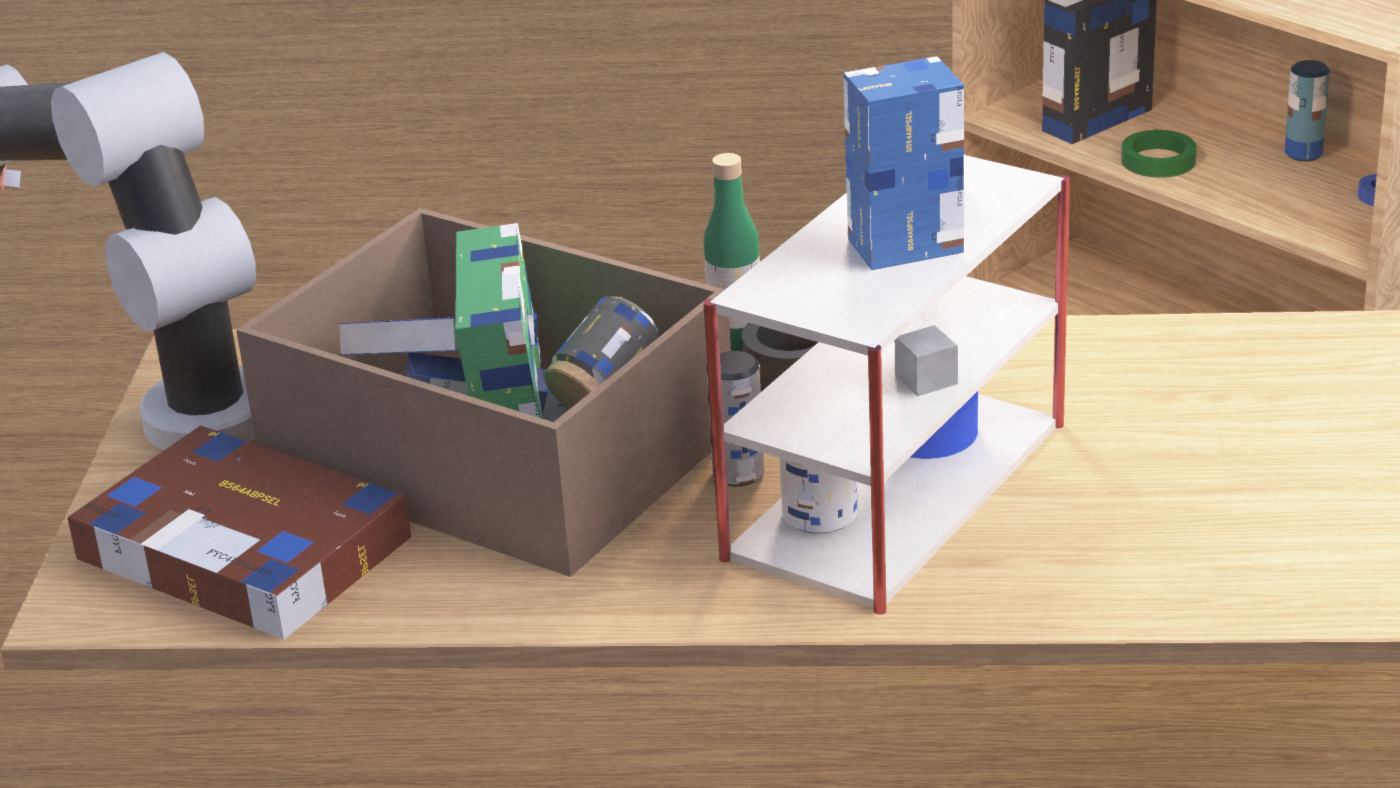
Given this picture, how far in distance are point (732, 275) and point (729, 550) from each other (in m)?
0.394

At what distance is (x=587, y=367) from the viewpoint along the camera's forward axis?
99.08 inches

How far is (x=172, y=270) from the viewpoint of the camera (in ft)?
8.419

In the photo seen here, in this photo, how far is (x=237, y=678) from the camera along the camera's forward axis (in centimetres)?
367.8

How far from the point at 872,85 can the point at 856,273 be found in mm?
178

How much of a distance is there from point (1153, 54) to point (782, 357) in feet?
3.921

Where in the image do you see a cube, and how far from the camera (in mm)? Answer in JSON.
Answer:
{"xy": [926, 360], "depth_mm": 2397}

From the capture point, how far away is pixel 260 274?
473.6 cm

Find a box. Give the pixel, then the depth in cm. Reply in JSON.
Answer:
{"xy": [904, 162], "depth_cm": 229.6}

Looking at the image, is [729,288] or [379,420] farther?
[379,420]

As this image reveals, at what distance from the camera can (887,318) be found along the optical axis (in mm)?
2267

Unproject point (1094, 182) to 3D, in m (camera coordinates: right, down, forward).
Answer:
(0.618, -0.331, 3.949)

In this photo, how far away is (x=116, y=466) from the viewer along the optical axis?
2.665 m

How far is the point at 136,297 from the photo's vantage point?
2.602 m

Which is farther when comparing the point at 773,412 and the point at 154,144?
the point at 154,144

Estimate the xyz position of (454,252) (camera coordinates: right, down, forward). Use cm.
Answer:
(-26.8, -15.5, 275.5)

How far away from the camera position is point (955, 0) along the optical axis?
3605 millimetres

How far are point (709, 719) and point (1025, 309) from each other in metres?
1.175

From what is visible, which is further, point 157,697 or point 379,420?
point 157,697
